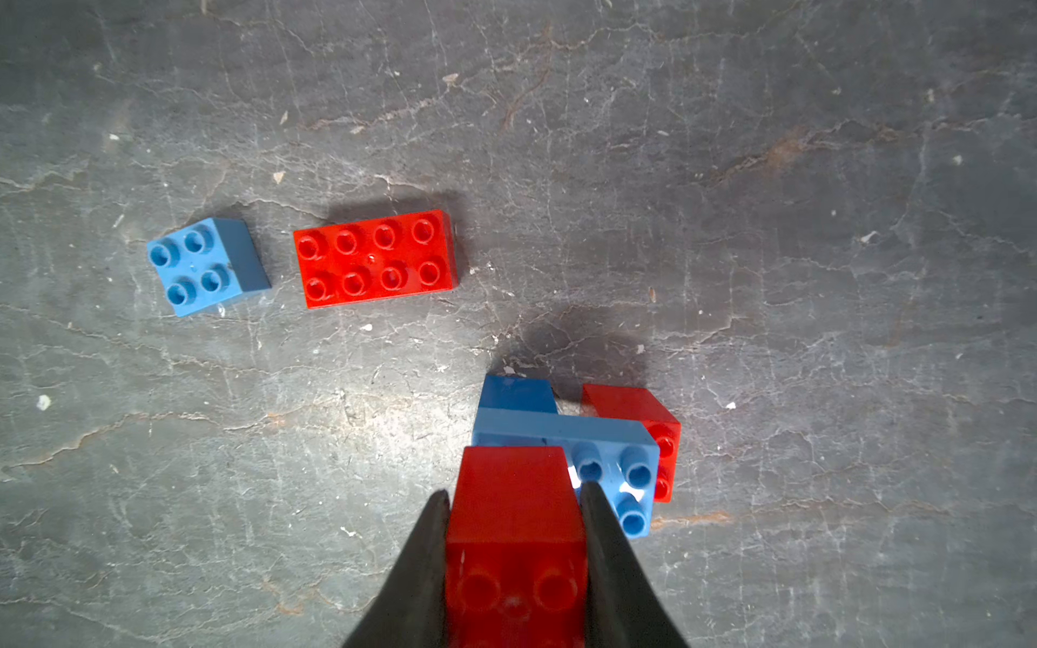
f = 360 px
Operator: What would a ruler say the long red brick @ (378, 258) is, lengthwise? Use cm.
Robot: 6.6 cm.
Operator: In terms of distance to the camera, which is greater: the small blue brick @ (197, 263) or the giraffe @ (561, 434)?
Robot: The small blue brick.
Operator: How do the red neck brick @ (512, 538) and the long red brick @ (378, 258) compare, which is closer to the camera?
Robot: The red neck brick.
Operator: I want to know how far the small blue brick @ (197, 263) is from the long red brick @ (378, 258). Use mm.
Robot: 78 mm.
